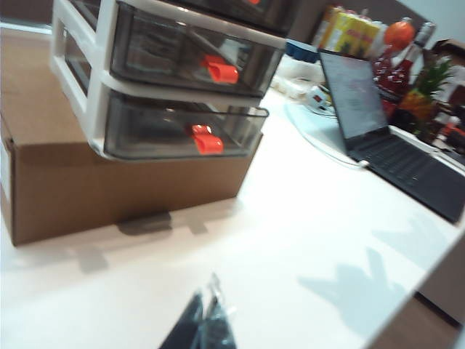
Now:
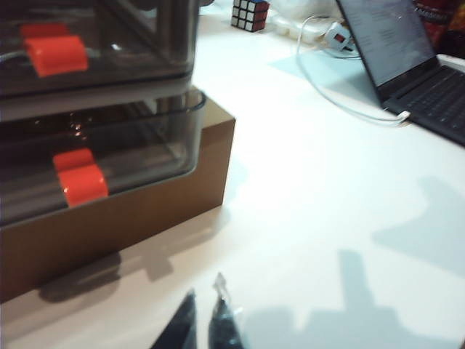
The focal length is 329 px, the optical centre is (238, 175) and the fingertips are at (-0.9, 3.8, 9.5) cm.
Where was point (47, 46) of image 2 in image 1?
[223, 68]
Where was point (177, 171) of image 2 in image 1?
[242, 153]
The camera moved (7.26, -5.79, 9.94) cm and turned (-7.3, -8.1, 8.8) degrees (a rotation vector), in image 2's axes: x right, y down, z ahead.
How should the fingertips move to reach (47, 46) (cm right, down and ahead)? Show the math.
Same point in image 1: (223, 68)
Lens distortion: small
Without the rotation = (223, 68) rotated by (7.3, 8.1, -8.8) degrees = (250, 20)
Shift in x = 250 - 47 = 203 px
Pixels from centre = 250 - 238 = 12 px
Depth = (focal length × move right - pixels from centre × move ahead) / shift = (329 × 7.26 - 12 × 9.94) / 203 = (2388.54 - 119.28) / 203 = 2269.26 / 203 = 11.2 cm
Right of the camera = (x - centre x) × depth / focal length = (47 - 238) × 11.2 / 329 = -6.5 cm
Down from the camera = (y - centre y) × depth / focal length = (46 - 175) × 11.2 / 329 = -4.4 cm
From the fingertips = (right, down, depth) - fingertips = (-6.5, -4.4, 11.2) - (-0.9, 3.8, 9.5) = (-5.6, -8.2, 1.7) cm
Between the fingers? no
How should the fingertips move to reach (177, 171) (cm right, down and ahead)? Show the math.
Same point in image 1: (242, 153)
Lens distortion: small
Without the rotation = (242, 153) rotated by (7.3, 8.1, -8.8) degrees = (282, 106)
Shift in x = 282 - 177 = 105 px
Pixels from centre = 282 - 238 = 44 px
Depth = (focal length × move right - pixels from centre × move ahead) / shift = (329 × 7.26 - 44 × 9.94) / 105 = (2388.54 - 437.36) / 105 = 1951.18 / 105 = 18.6 cm
Right of the camera = (x - centre x) × depth / focal length = (177 - 238) × 18.6 / 329 = -3.4 cm
Down from the camera = (y - centre y) × depth / focal length = (171 - 175) × 18.6 / 329 = -0.2 cm
From the fingertips = (right, down, depth) - fingertips = (-3.4, -0.2, 18.6) - (-0.9, 3.8, 9.5) = (-2.5, -4.0, 9.1) cm
Between the fingers? no
